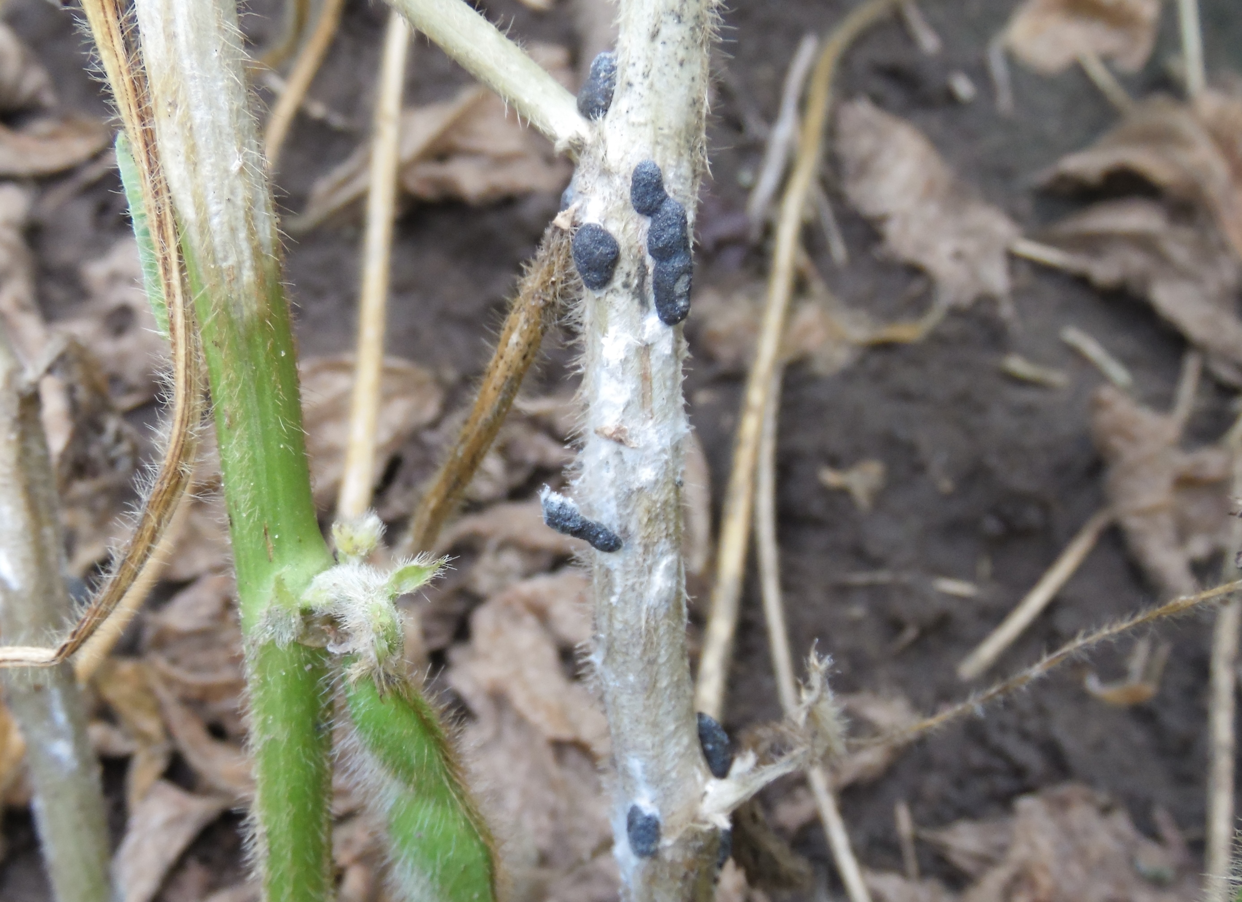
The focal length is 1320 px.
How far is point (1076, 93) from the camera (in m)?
0.19
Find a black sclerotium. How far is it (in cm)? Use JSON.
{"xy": [577, 522], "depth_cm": 9.1}
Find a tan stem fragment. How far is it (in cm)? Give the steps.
Location: (374, 275)
Edges: (352, 517), (396, 14)
Span in pixels = √((396 - 352)² + (517 - 14)²) = 505 px
Physical span ≈ 5.6 cm
Distance from the camera = focal length · physical span / span in pixels = 1320 · 5.6 / 505 = 14.6 cm
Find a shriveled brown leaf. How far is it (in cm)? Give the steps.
Location: (455, 153)
Edges: (291, 225), (569, 81)
Span in pixels = √((569 - 291)² + (225 - 81)²) = 313 px
Physical span ≈ 3.8 cm
Distance from the camera = focal length · physical span / span in pixels = 1320 · 3.8 / 313 = 16.0 cm
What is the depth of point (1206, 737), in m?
0.14
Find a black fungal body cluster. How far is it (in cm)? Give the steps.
Location: (664, 243)
Edges: (647, 161), (681, 321)
Span in pixels = √((681 - 647)² + (321 - 161)²) = 164 px
Physical span ≈ 1.1 cm
Distance from the camera = focal length · physical span / span in pixels = 1320 · 1.1 / 164 = 8.9 cm
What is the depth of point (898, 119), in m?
0.18
